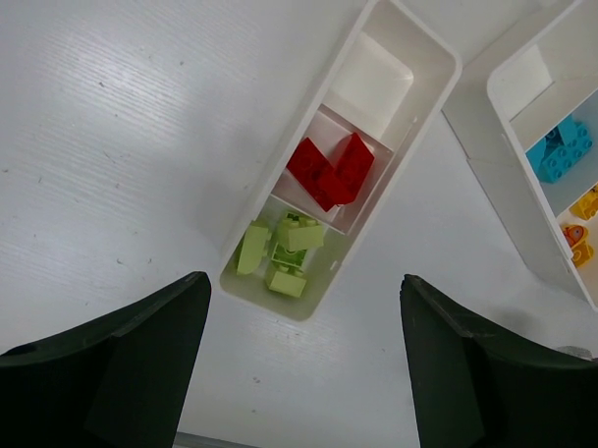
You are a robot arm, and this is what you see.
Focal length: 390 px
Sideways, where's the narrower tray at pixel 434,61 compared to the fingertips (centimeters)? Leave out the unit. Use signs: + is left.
-11

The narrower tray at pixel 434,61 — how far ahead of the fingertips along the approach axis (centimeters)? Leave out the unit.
25

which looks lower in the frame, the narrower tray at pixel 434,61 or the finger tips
the finger tips

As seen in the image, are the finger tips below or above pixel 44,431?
above

